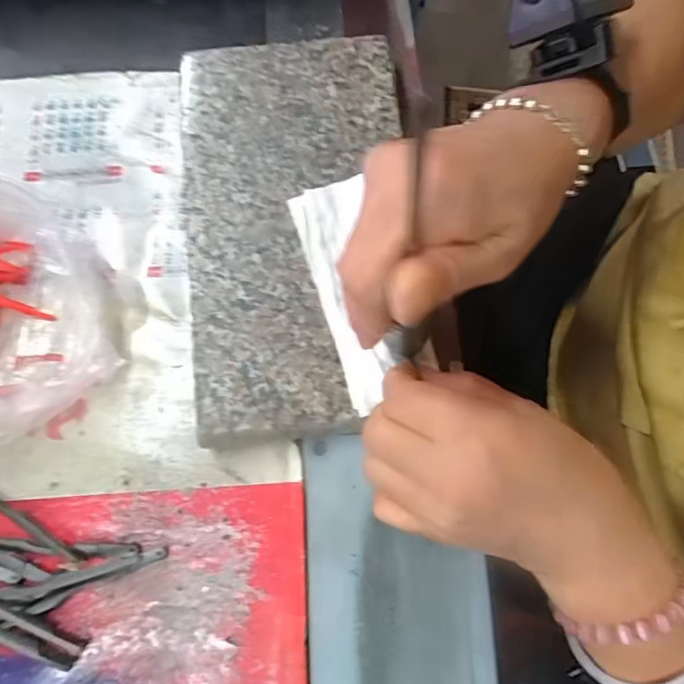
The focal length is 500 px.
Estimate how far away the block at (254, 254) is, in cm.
30.2
